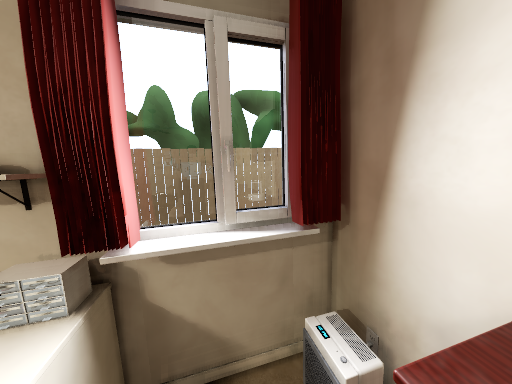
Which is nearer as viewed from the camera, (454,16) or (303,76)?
(454,16)

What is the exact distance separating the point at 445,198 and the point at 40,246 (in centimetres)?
169.8

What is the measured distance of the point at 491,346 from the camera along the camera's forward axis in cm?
37.3

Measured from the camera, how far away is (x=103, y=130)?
67.8 centimetres

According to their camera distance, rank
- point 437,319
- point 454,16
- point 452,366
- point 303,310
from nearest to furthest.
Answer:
1. point 452,366
2. point 454,16
3. point 437,319
4. point 303,310

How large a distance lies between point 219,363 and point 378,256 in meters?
1.160

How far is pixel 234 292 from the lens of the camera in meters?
1.141

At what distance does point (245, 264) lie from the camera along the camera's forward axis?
1.139 m

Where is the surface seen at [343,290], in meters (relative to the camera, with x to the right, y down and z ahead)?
(0.574, 0.646, 1.218)

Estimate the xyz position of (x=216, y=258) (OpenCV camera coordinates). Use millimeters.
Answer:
(-231, 389, 1085)

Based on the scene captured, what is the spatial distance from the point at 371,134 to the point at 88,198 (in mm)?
1274

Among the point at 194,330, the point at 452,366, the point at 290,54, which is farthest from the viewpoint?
the point at 194,330

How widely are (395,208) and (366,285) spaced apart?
0.484 meters

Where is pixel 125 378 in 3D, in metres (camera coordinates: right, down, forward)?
(-0.722, 1.032, 1.027)

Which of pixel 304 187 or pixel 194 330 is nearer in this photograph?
pixel 304 187

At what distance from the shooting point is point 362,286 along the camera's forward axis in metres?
1.061

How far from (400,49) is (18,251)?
1885 millimetres

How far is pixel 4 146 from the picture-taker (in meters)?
0.783

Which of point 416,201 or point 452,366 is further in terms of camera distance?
point 416,201

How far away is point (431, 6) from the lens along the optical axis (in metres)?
0.666

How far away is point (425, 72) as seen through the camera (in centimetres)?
69.7

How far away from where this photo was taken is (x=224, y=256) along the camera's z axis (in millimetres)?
1097

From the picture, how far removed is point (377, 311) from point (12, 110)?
1.928 meters
